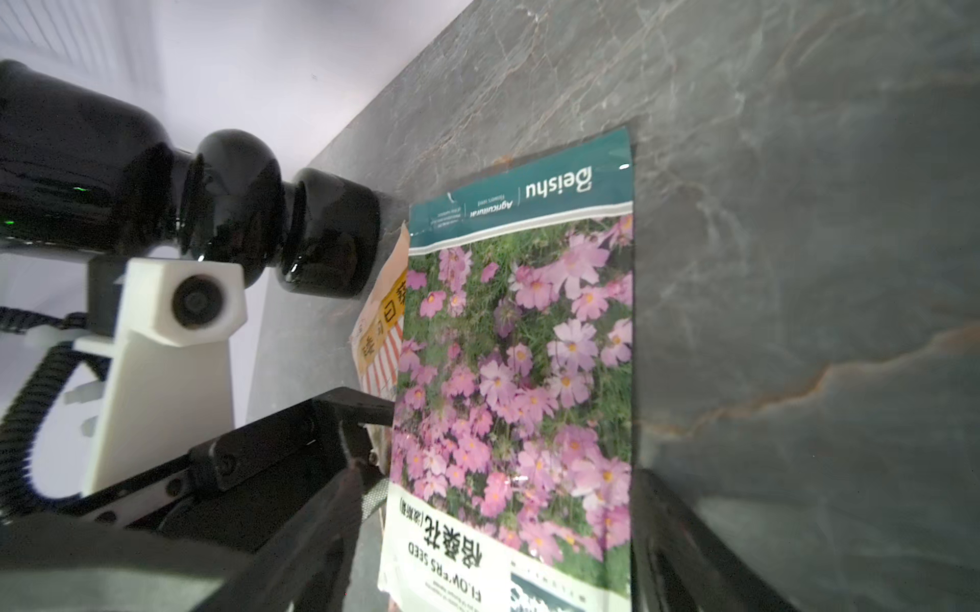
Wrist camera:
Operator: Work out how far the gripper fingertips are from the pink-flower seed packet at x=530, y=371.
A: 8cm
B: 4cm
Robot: B
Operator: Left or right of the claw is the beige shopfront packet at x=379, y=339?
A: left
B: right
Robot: A
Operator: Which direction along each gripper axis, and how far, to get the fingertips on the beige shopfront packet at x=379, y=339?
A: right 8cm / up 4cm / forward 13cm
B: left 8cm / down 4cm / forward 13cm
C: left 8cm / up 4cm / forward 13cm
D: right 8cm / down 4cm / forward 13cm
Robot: B
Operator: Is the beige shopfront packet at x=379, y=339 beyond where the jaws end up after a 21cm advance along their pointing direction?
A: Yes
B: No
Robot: B
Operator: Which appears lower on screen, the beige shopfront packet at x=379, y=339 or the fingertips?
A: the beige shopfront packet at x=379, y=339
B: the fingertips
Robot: B
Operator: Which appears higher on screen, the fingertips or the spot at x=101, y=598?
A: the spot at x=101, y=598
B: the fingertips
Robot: B
